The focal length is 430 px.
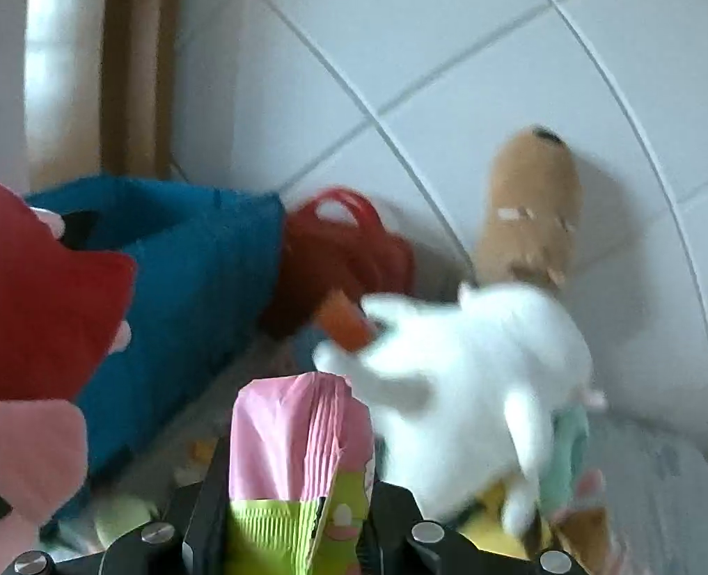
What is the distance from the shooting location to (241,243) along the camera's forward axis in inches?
22.23

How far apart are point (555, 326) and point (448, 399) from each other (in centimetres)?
12.5

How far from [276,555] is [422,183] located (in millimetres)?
759

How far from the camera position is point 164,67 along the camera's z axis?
734 millimetres

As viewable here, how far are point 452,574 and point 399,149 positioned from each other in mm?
769

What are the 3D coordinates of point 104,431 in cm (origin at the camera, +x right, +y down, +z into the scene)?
(-25.0, 14.3, 36.1)

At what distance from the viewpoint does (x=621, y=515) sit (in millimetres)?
530

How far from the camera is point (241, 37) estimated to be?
75.0cm

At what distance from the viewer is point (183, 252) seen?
1.473 feet

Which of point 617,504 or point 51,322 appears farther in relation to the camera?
point 617,504

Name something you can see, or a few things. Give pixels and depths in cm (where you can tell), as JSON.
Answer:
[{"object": "brown plush", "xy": [532, 197], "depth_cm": 59.3}, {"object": "red bag", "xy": [344, 253], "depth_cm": 71.8}, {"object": "white plush", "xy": [476, 378], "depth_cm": 30.8}, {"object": "round table", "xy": [671, 559]}]

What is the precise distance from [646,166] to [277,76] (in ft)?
2.348

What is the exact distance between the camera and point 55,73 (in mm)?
708

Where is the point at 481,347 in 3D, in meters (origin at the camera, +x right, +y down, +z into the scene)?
(0.100, 0.044, 0.324)

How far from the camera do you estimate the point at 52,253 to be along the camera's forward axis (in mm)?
126

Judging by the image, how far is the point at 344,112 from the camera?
764 millimetres

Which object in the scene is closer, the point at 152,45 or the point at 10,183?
the point at 152,45

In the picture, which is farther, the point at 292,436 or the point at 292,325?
the point at 292,325
